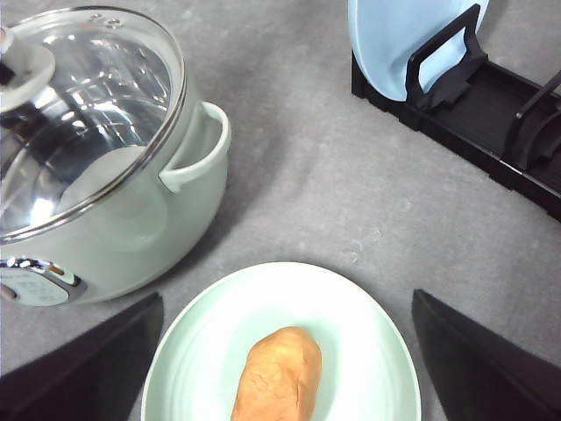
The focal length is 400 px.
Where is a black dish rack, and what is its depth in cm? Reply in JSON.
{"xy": [489, 114], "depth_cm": 41.0}
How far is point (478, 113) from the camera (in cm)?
41.3
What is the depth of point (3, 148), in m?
0.389
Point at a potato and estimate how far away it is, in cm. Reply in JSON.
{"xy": [277, 389], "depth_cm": 25.6}
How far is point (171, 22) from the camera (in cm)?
58.1
